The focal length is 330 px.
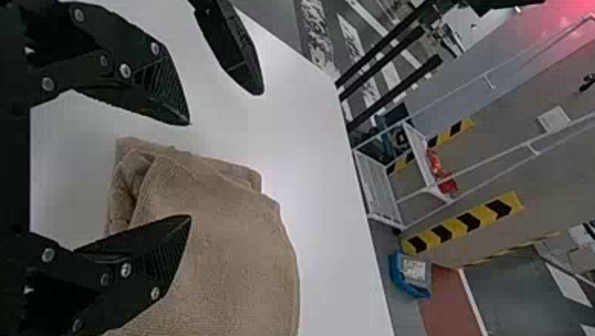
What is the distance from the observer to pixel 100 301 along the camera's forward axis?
0.134m

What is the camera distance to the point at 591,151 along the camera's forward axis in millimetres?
1651

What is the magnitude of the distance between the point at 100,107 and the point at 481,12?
81.87 inches

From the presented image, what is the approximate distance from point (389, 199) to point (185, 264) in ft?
7.335

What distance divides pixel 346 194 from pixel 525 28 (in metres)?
2.358

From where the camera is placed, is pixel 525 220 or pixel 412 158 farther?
pixel 412 158

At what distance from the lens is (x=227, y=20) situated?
30.3cm

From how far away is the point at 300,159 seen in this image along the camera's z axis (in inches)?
21.85

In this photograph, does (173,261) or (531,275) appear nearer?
(173,261)

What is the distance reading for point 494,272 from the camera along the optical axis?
340.1 centimetres

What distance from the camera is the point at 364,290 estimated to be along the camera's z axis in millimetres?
491

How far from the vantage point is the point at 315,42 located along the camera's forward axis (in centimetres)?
324.3

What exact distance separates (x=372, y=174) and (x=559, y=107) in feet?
3.871

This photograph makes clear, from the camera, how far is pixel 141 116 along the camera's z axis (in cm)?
38.5

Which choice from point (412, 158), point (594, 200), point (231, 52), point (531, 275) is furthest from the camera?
point (531, 275)

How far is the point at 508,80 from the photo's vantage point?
7.011 feet

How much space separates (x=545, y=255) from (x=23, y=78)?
7.107m

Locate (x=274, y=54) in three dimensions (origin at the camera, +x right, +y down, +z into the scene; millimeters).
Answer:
(-46, -233, 679)

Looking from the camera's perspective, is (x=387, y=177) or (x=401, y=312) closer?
(x=401, y=312)

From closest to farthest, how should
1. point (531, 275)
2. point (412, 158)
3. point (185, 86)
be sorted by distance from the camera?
point (185, 86) < point (412, 158) < point (531, 275)

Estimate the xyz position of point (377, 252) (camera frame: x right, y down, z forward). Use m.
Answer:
(0.501, 0.534, 2.072)

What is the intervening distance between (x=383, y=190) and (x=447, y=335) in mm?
1045

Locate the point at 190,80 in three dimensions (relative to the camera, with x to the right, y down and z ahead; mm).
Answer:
(-150, -124, 471)
